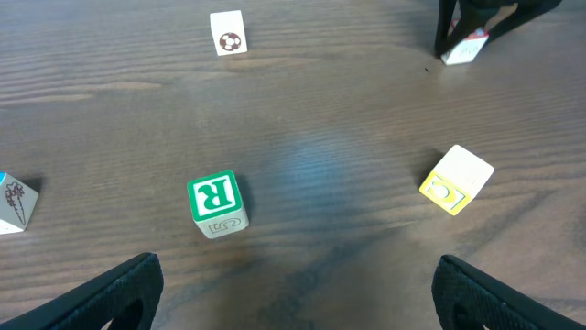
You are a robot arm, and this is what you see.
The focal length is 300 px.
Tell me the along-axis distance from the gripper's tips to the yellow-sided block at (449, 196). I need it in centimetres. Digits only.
9.8

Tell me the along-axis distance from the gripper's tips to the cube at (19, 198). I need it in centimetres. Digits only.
10.1

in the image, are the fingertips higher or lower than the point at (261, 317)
higher

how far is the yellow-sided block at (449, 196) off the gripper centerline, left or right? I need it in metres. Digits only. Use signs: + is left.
-0.103

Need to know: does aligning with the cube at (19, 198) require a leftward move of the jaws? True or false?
true

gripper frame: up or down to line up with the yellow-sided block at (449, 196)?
down

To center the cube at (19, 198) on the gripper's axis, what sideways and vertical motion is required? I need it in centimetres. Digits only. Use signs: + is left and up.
19.0, -3.7

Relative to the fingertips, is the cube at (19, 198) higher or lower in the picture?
higher

